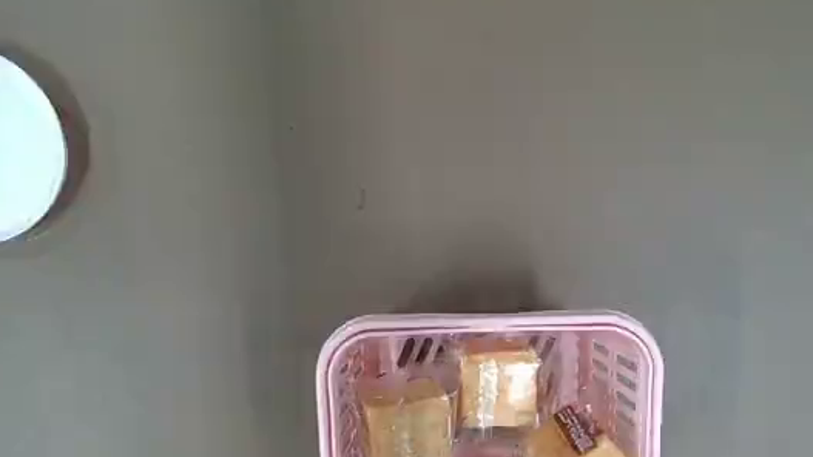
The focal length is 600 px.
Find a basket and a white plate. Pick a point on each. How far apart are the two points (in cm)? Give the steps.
Basket: at (600, 357), depth ≈ 58.7 cm
White plate: at (6, 133), depth ≈ 56.9 cm
Offset across the image ≈ 61.3 cm
Depth offset = 58.7 − 56.9 = 1.8 cm
Total distance = √(offset across the image² + depth offset²) = √(61.3² + 1.8²) = 61.3 cm
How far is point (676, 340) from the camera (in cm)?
61.5
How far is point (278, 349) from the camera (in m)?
0.611
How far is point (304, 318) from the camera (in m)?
0.607
